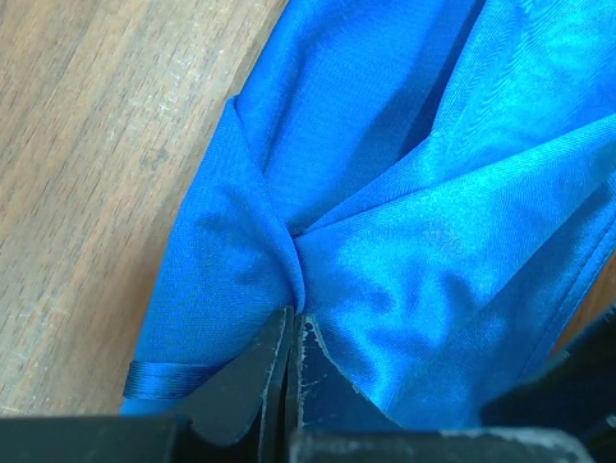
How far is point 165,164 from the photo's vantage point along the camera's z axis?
0.482 feet

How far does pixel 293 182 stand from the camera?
0.150m

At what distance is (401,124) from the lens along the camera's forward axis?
6.22 inches

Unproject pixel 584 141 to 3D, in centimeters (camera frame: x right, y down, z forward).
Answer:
(7.9, -2.6, 14.0)

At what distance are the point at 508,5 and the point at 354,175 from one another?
0.070 meters

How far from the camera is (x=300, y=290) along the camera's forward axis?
14.2 cm

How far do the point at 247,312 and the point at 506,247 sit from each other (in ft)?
0.270

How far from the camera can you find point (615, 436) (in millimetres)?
116

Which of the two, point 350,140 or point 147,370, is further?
point 350,140

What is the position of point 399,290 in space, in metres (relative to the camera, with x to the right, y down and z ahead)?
(0.028, 0.018, 0.151)

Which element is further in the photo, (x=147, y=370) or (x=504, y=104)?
(x=504, y=104)

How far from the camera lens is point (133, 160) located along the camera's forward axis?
0.475ft

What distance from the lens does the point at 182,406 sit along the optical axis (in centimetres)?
8.1

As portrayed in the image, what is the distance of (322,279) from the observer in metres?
0.145

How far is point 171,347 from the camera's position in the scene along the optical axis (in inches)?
5.25

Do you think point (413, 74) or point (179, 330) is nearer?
point (179, 330)

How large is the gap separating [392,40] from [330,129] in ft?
0.116

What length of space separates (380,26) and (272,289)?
88 millimetres

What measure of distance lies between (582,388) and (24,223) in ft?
0.514

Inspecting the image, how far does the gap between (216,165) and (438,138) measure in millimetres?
63

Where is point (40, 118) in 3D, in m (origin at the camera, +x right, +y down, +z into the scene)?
(-0.074, -0.031, 0.139)
